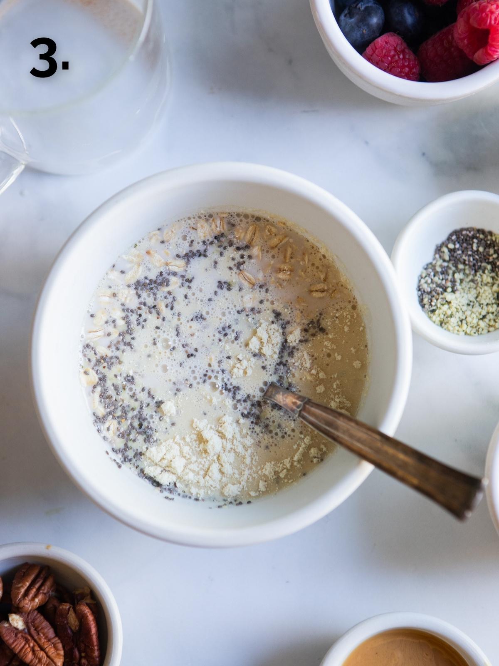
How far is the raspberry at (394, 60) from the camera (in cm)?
29.6
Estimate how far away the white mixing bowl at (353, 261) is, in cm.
27.1
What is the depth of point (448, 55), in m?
0.299
